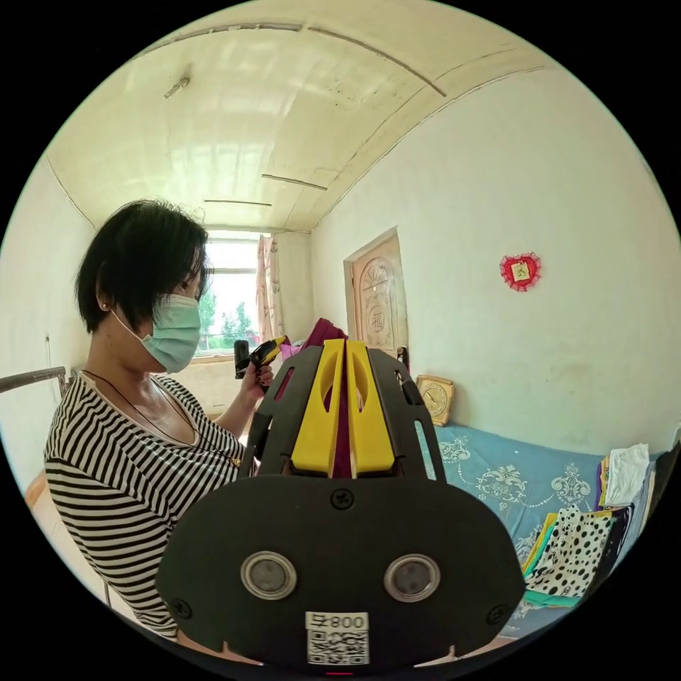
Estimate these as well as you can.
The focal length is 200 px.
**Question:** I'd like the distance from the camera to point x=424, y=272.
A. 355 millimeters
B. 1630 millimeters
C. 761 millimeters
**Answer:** B.

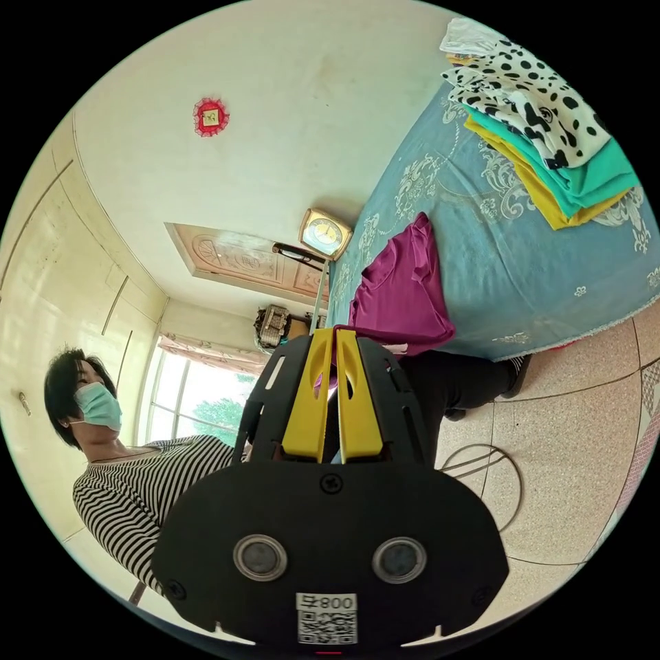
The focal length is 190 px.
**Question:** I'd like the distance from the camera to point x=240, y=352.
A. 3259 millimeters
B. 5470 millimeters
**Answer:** A.

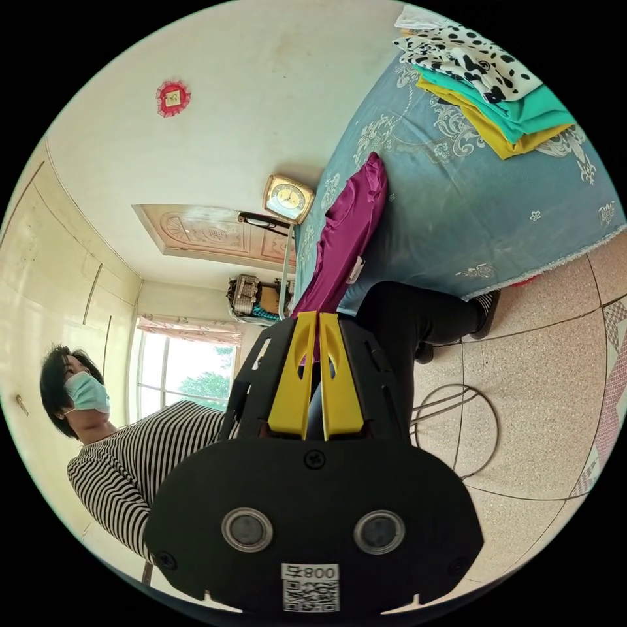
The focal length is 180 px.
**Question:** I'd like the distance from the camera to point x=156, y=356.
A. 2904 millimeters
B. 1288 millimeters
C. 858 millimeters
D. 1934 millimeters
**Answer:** A.

